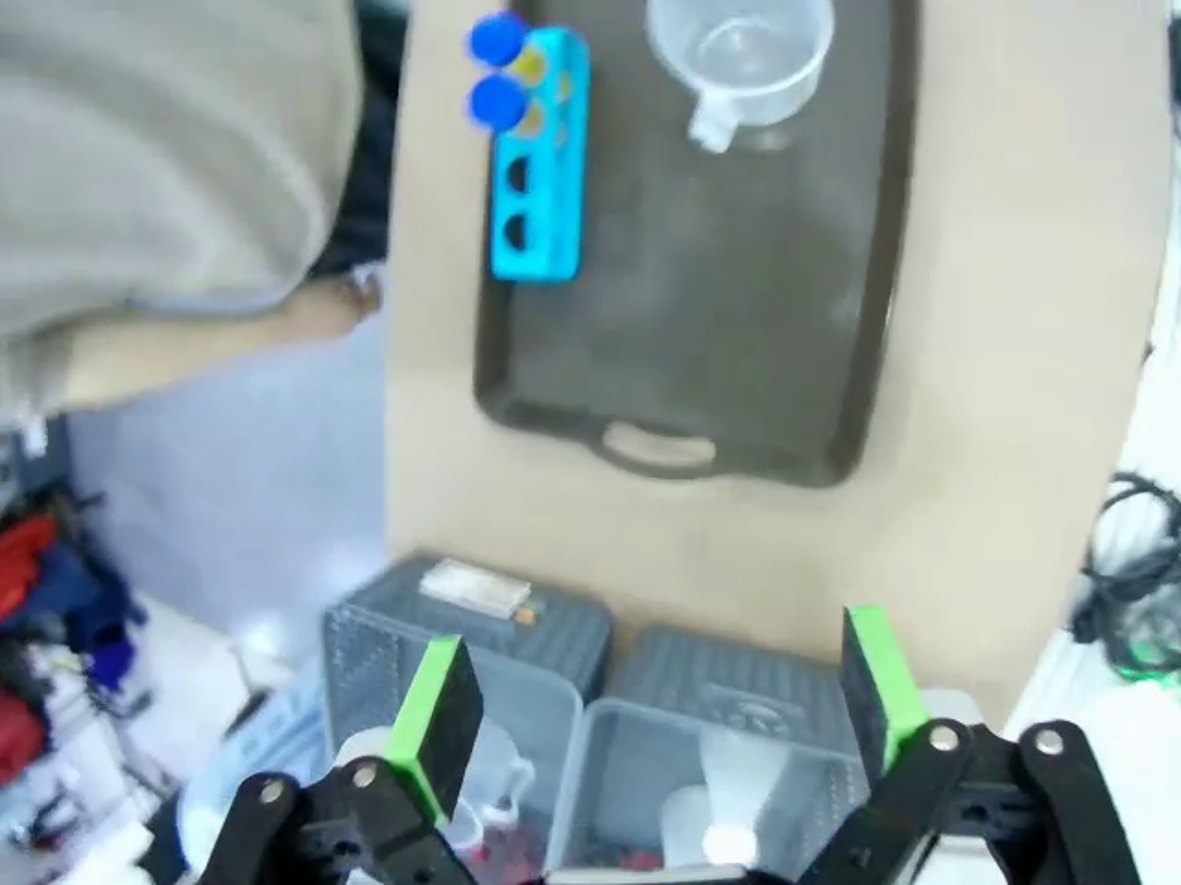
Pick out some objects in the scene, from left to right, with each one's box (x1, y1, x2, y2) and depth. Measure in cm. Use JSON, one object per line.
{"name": "gray plastic bin", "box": [323, 608, 583, 813], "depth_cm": 58.0}
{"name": "dark brown tray", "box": [474, 0, 917, 487], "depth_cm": 46.0}
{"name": "blue tube rack", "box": [489, 26, 590, 282], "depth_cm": 41.1}
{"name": "gray plastic bin", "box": [546, 699, 867, 879], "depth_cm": 60.1}
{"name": "gray plastic bin", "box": [607, 627, 860, 760], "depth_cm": 46.6}
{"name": "white plastic funnel", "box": [699, 726, 790, 865], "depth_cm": 48.9}
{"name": "black cable", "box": [1070, 472, 1181, 677], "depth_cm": 54.6}

